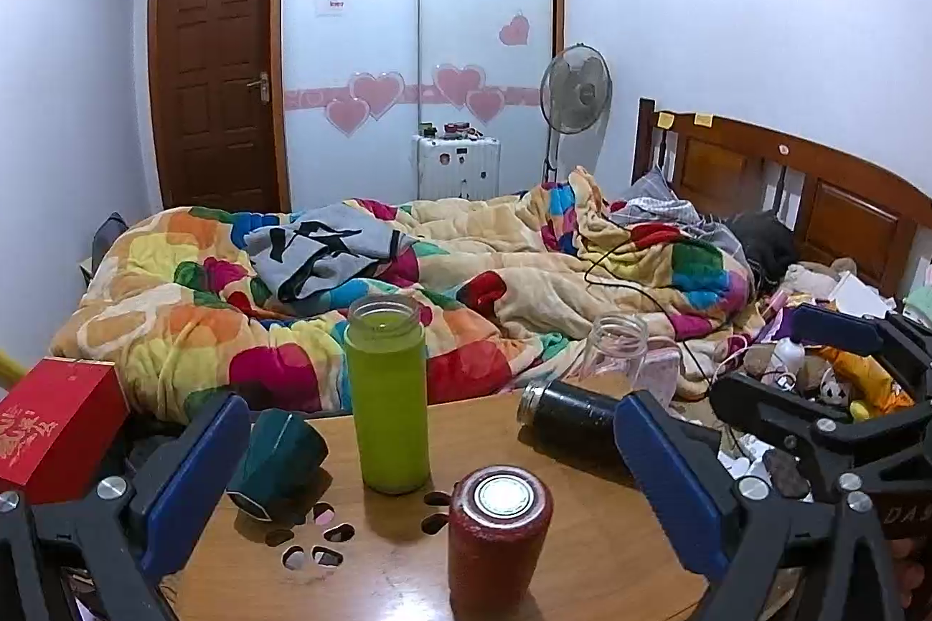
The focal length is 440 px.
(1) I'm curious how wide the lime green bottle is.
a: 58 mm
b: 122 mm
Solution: a
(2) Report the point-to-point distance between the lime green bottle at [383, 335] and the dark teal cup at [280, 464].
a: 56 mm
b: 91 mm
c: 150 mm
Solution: c
